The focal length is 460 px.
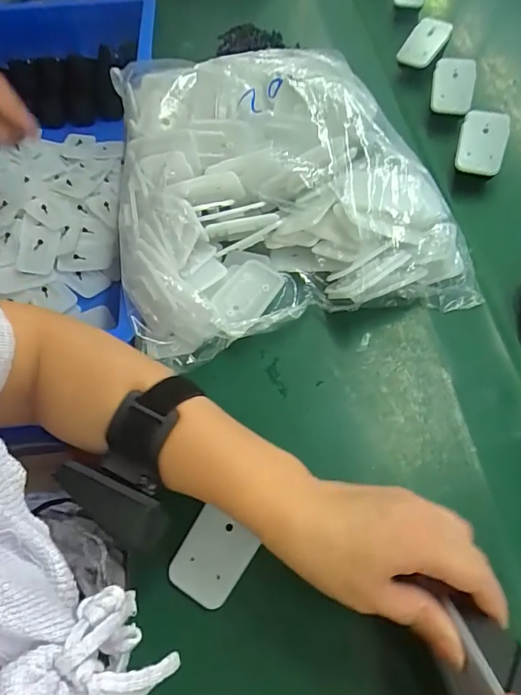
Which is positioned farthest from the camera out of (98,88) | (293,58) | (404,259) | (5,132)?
(98,88)

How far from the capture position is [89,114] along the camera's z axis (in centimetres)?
72.6

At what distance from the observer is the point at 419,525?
0.789 ft

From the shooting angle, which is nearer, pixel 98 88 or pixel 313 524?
pixel 313 524

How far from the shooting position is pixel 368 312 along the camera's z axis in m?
0.384

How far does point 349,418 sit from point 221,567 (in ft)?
0.454

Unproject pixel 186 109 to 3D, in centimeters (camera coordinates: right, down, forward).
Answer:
(-6.7, -21.5, 41.7)

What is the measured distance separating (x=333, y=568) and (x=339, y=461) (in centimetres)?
11.0

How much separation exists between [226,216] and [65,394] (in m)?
0.210

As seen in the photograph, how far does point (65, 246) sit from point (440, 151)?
1.505 feet

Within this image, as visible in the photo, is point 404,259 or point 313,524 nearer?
point 313,524

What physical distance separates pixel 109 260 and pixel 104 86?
263 mm

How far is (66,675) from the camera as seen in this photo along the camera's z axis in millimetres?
160

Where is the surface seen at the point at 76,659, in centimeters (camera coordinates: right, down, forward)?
(-6.4, 10.8, 16.0)

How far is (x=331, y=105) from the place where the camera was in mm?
400

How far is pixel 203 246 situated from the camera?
414 millimetres

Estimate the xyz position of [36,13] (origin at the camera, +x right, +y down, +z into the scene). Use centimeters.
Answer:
(-31.0, -46.3, 64.0)

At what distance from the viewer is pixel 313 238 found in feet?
1.299

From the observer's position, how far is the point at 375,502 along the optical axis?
0.249 meters

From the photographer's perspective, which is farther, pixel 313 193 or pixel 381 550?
pixel 313 193

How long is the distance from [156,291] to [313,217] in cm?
14.3

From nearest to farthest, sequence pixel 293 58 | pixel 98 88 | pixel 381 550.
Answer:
pixel 381 550 < pixel 293 58 < pixel 98 88

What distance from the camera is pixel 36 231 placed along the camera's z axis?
22.88 inches
